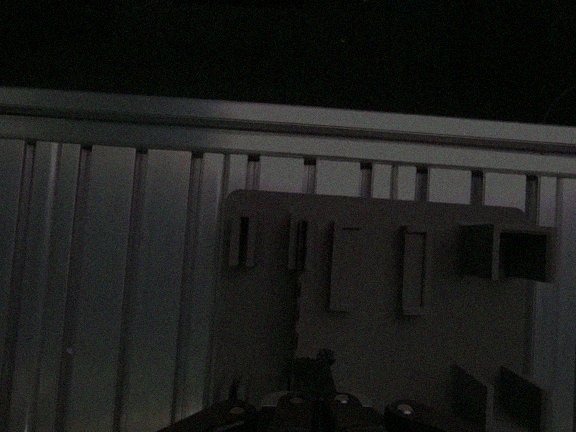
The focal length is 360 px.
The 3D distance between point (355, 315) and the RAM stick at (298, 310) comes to 3.9 cm.
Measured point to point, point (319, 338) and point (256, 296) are 5.1 cm apart.
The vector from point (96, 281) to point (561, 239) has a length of 32.8 cm.
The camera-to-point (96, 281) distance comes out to 24.5 cm.
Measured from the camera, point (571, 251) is 25.0 cm away.
